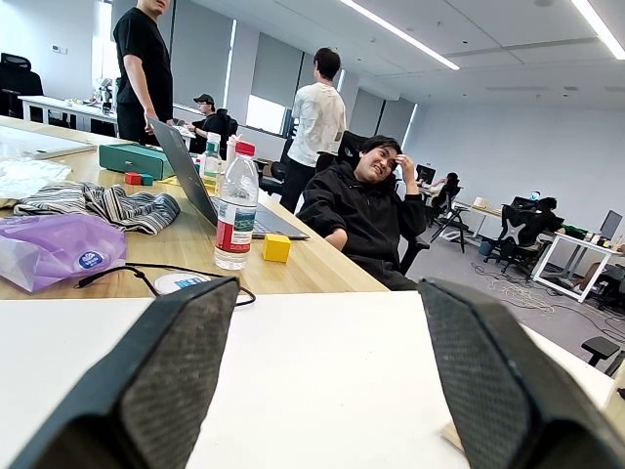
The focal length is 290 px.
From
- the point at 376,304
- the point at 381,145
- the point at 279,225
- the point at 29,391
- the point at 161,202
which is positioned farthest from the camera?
the point at 381,145

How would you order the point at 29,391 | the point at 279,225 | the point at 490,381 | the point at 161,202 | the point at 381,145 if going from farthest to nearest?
the point at 381,145
the point at 279,225
the point at 161,202
the point at 29,391
the point at 490,381

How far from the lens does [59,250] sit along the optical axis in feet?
1.225

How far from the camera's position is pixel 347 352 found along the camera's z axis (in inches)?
15.41

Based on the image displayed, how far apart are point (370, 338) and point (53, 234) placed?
44.3cm

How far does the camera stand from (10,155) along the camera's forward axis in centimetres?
80.6

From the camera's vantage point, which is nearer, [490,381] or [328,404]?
[490,381]

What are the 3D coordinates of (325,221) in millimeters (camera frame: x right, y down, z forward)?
(11, -140, 1119)

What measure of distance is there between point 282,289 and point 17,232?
0.358 metres

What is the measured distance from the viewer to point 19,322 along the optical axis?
29.2cm

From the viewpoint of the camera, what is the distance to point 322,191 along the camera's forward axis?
1260 millimetres

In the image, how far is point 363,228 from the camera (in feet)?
4.074

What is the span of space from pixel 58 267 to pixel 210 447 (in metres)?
0.306

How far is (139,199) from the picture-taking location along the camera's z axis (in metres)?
0.704

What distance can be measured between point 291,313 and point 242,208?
0.209 metres

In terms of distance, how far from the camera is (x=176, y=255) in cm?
55.4

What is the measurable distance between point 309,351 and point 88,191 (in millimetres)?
559

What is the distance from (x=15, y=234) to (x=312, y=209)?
89.8 centimetres

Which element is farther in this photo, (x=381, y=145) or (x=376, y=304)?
(x=381, y=145)

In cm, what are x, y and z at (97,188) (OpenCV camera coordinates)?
(-47.3, -14.7, 62.1)

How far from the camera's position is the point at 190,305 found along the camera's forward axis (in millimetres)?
68

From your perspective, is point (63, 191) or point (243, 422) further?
point (63, 191)

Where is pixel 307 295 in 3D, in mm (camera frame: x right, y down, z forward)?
(-27, 64, 504)
